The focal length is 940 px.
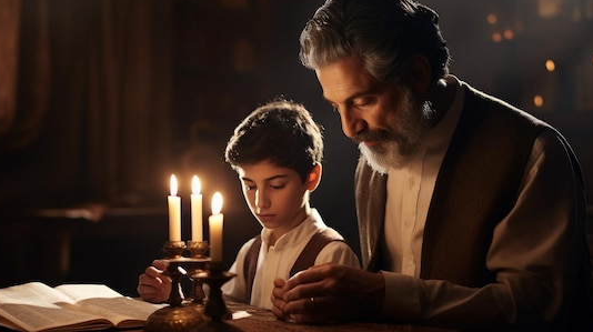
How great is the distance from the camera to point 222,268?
81.9 inches

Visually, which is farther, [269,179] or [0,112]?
[0,112]

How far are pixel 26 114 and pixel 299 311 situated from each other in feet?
15.3

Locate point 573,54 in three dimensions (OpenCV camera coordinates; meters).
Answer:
(1.90, -0.76, 6.38)

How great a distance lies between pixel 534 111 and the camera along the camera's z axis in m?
6.54

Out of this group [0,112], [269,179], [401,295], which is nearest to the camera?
[401,295]

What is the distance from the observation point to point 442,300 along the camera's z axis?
2508mm

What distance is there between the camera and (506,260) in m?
2.67

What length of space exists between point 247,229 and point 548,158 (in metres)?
4.45

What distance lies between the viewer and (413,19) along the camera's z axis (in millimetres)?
2932

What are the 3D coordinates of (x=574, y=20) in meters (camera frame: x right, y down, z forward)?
(1.88, -0.98, 6.31)

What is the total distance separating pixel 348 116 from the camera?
9.29 feet

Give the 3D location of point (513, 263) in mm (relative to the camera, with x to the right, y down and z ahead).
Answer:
(616, 277, 2647)

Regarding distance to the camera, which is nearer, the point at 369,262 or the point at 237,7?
the point at 369,262

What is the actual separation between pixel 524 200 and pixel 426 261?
0.37 m

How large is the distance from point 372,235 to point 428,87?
1.77ft

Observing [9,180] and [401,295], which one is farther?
[9,180]

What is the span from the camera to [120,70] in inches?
269

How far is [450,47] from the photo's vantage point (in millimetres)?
6952

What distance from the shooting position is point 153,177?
685cm

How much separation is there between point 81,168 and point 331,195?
1.81m

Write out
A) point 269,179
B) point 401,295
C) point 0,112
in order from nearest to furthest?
point 401,295, point 269,179, point 0,112

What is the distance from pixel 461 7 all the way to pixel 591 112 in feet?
4.63
